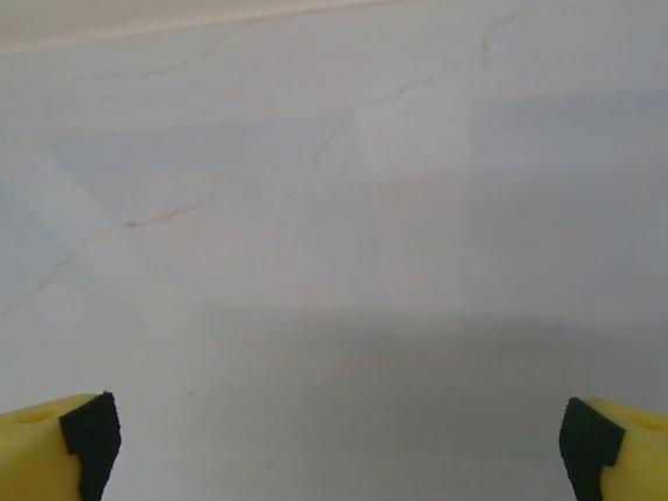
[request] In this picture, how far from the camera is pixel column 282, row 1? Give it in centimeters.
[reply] 39.4 centimeters.
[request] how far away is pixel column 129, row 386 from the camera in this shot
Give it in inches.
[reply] 7.9 inches.
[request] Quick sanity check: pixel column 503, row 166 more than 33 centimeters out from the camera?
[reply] Nope.
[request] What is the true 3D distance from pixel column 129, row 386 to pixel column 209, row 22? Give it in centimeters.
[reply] 33.9 centimeters.
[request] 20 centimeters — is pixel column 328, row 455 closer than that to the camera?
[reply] Yep.
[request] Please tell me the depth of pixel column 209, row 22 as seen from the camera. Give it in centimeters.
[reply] 40.9 centimeters.
